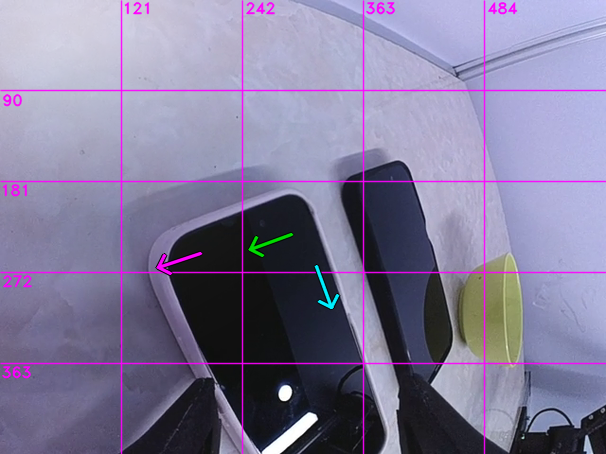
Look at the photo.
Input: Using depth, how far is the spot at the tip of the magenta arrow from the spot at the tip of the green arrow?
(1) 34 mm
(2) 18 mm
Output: 1
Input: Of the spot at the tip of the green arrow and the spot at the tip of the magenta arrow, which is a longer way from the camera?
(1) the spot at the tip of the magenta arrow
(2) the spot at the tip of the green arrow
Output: 2
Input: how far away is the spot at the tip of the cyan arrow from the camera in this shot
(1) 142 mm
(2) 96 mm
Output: 1
